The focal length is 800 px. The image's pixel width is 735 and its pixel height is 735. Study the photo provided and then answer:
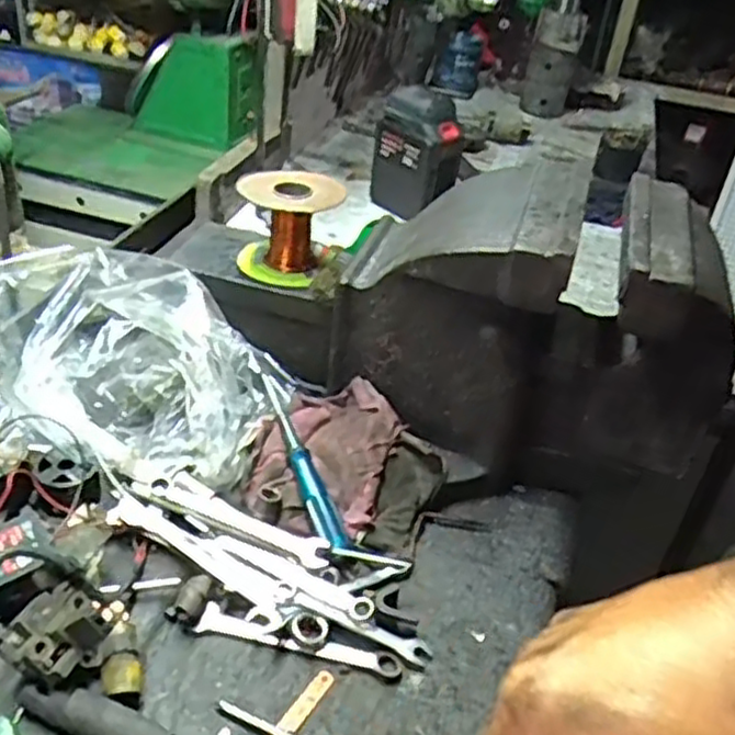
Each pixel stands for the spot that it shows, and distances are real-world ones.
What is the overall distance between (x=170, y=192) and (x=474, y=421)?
0.80 m

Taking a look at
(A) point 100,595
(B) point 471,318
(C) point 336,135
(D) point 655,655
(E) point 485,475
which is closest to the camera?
(D) point 655,655

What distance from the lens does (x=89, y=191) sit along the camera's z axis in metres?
1.35

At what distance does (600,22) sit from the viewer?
240.1 cm

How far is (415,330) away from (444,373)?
1.99 inches

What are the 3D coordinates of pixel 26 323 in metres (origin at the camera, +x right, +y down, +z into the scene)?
(-0.314, -0.041, 0.733)

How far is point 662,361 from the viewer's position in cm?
66.1

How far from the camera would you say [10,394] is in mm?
656

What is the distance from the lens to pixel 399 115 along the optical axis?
3.561ft

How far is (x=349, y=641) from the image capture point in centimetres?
60.1

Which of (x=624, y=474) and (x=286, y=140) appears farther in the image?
(x=286, y=140)

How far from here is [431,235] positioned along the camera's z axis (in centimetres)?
66.6

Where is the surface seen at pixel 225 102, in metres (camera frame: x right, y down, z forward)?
(-0.252, -0.470, 1.411)

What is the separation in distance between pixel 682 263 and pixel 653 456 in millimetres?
200

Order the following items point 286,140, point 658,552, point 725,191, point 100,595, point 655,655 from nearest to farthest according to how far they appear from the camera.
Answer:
point 655,655 < point 100,595 < point 658,552 < point 286,140 < point 725,191

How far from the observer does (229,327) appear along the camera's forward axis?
754mm

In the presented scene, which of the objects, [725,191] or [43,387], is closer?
[43,387]

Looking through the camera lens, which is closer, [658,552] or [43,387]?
[43,387]

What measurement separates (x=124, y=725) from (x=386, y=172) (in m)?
0.83

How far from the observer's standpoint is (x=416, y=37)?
105.4 centimetres

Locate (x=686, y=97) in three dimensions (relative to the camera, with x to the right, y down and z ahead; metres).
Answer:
(0.897, -0.761, 2.243)

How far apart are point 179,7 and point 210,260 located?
77.3cm

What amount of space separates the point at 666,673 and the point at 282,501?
47.5 cm
